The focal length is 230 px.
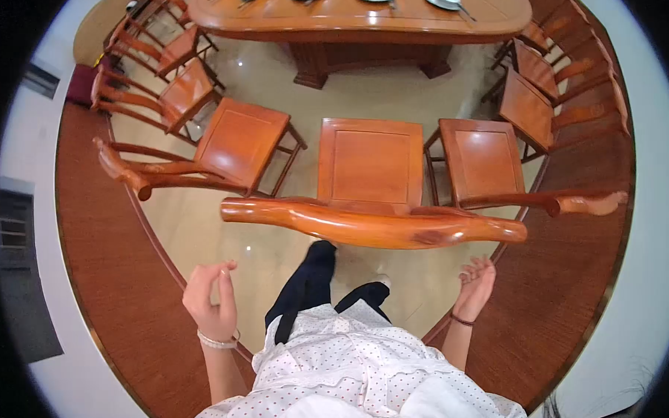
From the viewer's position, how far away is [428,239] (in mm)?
295

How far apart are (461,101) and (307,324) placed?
1699 millimetres

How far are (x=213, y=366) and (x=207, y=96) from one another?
4.356ft

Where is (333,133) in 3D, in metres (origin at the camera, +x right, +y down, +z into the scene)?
(-0.007, -0.316, 0.918)

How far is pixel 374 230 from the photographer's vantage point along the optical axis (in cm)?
30.4

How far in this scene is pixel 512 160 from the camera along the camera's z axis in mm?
837

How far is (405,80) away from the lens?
135.0cm

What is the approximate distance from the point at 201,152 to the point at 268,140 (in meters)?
0.380

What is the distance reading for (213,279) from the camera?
0.694 ft

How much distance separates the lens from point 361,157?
896mm

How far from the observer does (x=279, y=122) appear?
948 mm

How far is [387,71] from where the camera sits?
1360 millimetres

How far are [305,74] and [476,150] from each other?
109.9 cm

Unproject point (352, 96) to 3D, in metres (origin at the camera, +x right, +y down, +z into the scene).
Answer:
(0.118, -0.794, 1.457)

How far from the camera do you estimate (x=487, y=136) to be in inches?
32.89

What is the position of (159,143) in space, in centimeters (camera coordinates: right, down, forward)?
(-157.6, -58.9, 152.9)
